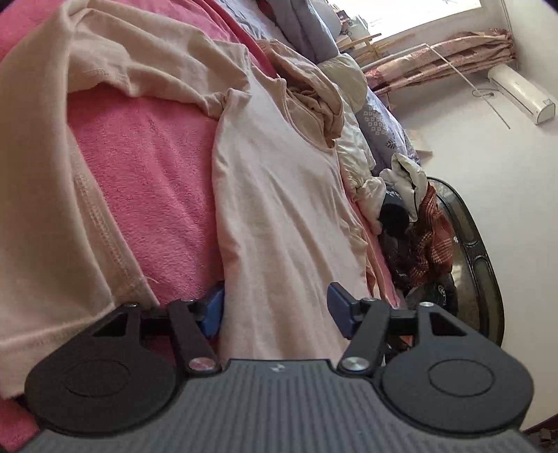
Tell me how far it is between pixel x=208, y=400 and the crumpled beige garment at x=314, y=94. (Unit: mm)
507 mm
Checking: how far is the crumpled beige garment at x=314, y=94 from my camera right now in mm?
453 mm
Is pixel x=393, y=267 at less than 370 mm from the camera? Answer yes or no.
No
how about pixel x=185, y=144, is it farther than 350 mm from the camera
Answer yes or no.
No
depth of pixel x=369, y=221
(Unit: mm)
742 mm
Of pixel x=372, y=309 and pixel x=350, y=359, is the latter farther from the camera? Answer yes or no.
No
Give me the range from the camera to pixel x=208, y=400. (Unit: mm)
46 mm
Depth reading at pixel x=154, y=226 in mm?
121 mm
